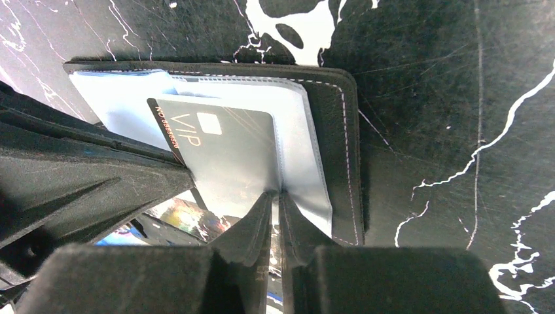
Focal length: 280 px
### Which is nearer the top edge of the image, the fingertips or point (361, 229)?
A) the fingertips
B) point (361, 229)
A

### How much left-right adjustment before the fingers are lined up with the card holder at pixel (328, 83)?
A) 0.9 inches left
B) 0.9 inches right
B

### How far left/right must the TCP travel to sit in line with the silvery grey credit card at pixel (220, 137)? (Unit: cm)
1.6 centimetres left.

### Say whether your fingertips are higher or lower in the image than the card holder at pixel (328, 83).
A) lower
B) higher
A

